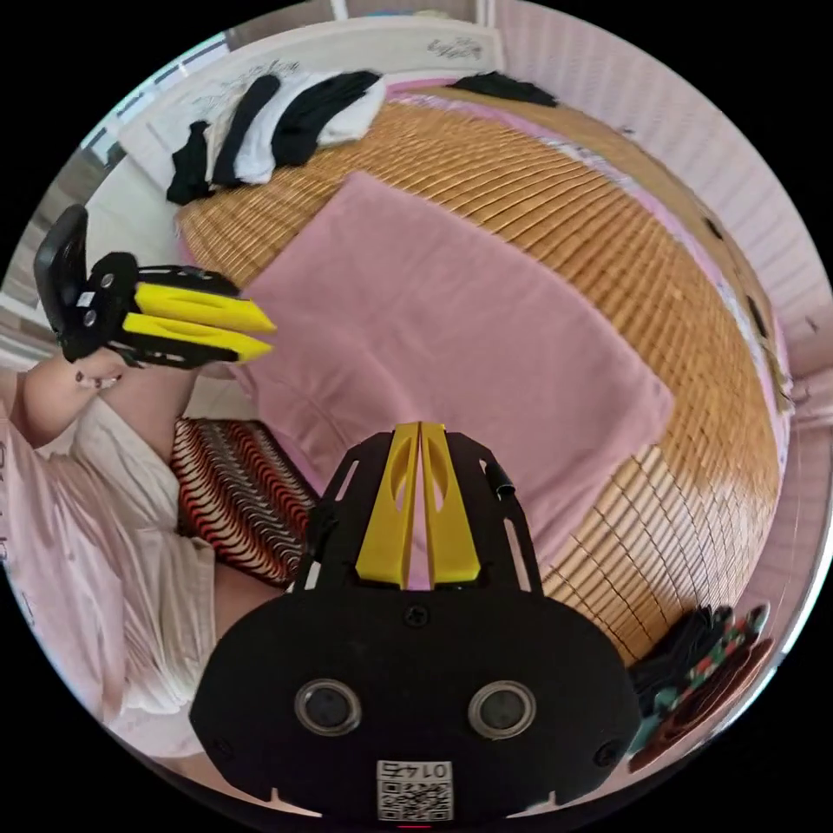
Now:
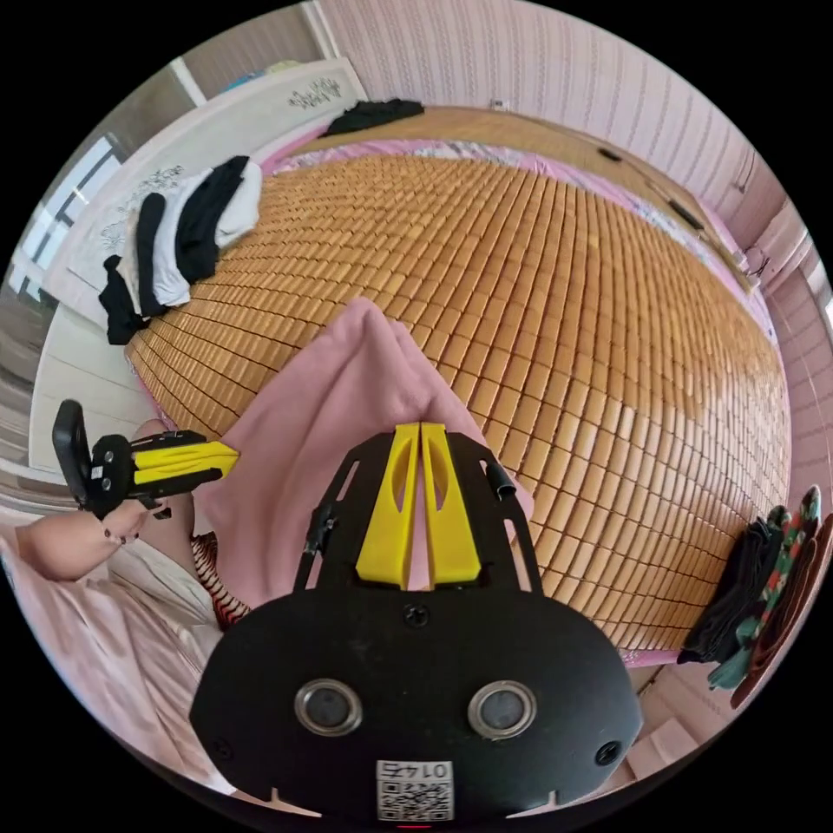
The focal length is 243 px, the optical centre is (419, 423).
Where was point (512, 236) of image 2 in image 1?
[612, 253]
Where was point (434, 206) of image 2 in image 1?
[550, 192]
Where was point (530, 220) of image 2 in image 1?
[631, 248]
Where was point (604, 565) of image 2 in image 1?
[587, 579]
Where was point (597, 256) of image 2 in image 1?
[676, 308]
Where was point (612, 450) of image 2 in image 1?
[632, 478]
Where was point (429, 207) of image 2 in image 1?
[545, 191]
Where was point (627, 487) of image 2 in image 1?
[632, 516]
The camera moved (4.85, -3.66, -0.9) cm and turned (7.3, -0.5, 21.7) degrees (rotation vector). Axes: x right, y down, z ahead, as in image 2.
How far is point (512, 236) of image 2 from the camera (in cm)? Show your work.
Same point in image 1: (612, 253)
Lens distortion: too large to triangulate
Depth by eye ≈ 29.9 cm
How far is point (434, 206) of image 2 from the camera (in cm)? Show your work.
Same point in image 1: (550, 192)
Lens distortion: too large to triangulate
Depth by eye ≈ 33.5 cm
